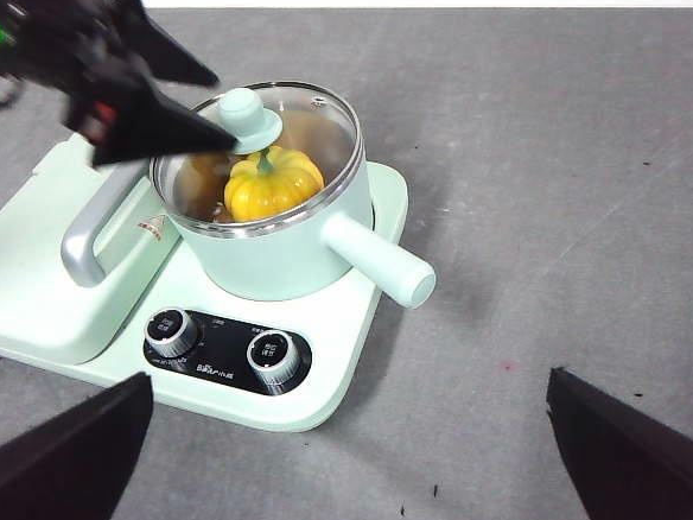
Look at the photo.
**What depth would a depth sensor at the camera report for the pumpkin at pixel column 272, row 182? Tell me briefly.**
Somewhere near 0.424 metres.

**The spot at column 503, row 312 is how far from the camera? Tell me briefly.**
0.442 metres.

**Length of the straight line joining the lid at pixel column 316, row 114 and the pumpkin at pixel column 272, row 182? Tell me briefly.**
Roughly 0.064 metres in a straight line.

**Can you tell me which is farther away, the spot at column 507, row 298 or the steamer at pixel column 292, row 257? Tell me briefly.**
Probably the spot at column 507, row 298.

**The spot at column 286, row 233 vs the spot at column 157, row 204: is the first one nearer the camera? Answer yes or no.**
yes

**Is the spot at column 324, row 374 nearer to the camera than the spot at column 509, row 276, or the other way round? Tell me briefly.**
The spot at column 324, row 374.

